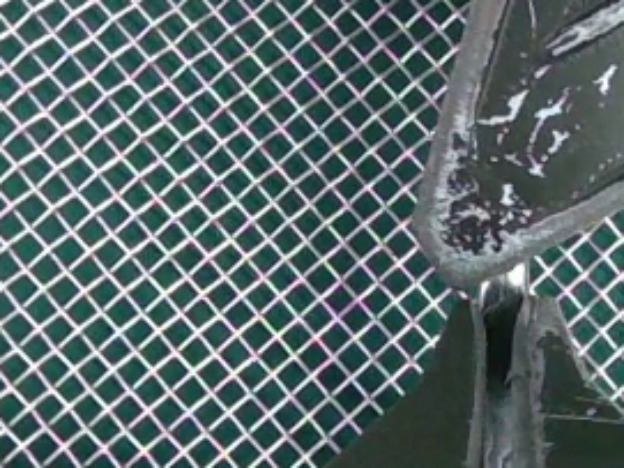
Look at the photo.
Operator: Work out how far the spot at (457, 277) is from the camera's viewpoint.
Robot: It's 14.5 centimeters away.
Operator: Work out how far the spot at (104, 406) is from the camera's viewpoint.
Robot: It's 18.9 centimeters away.
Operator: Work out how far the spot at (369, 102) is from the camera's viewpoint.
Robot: It's 19.3 centimeters away.
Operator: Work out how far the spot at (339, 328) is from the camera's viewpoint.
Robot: It's 18.9 centimeters away.
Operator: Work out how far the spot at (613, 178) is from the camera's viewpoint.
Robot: It's 13.4 centimeters away.
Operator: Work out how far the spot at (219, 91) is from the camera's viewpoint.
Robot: It's 19.5 centimeters away.
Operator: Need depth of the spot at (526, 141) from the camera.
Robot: Somewhere near 13.4 centimeters.
